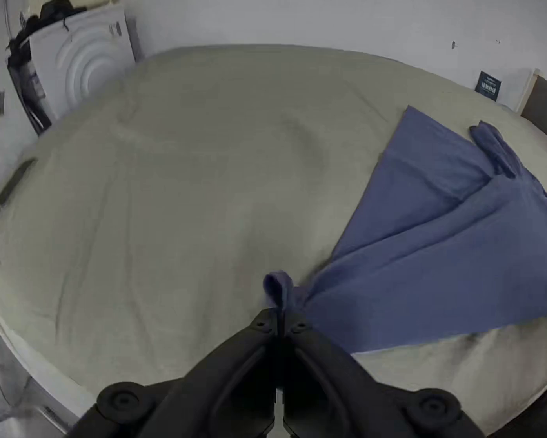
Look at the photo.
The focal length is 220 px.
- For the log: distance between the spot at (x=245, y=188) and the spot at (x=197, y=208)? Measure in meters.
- My estimate is 0.051 meters.
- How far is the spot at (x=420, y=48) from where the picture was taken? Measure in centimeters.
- Depth: 68.7 centimeters.
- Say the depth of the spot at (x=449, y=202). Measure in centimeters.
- 20.8 centimeters, roughly.
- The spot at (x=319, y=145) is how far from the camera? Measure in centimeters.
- I'd estimate 26.0 centimeters.
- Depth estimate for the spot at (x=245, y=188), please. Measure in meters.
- Maybe 0.218 meters.
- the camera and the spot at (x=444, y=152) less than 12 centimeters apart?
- No.
